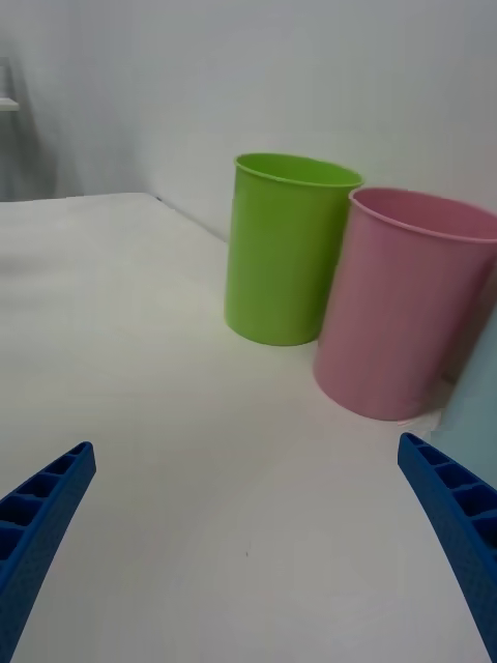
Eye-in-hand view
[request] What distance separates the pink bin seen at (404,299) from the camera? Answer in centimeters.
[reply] Approximately 38.3 centimeters
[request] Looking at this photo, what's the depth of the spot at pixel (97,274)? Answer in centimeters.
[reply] Approximately 67.3 centimeters
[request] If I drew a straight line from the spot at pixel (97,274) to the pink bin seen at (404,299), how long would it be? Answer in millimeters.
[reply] Approximately 493 millimeters
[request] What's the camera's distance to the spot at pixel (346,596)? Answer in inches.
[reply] Approximately 11.8 inches
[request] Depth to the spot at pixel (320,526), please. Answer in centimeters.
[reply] Approximately 34.6 centimeters
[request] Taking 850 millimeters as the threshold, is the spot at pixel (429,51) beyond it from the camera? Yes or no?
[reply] No
